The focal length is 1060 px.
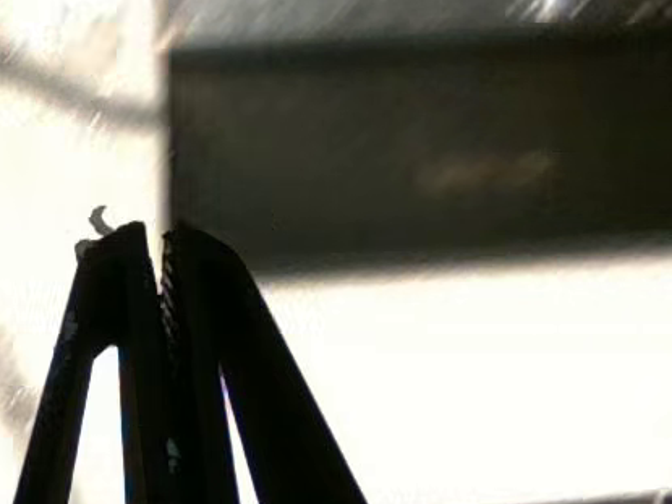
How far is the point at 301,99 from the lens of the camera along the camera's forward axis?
0.423 metres

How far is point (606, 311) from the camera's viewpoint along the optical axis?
1.257ft

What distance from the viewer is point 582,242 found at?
0.373 metres

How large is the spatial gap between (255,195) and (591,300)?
0.116m

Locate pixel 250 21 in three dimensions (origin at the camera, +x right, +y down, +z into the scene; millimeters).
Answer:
(-36, -93, 436)

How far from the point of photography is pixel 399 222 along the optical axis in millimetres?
368

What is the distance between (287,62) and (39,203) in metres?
0.161

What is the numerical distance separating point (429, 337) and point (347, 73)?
0.130 m

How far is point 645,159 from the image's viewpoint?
419 millimetres

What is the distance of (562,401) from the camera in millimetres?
394

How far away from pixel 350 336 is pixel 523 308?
58mm

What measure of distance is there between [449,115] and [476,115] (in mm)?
11

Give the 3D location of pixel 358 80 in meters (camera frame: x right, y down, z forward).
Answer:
(0.006, -0.068, 0.440)

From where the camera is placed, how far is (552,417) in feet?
1.299

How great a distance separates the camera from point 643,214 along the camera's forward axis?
1.279 feet

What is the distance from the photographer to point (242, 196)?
36.7 centimetres

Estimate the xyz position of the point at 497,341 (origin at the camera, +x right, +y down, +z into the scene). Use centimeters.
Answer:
(5.1, 3.0, 37.5)
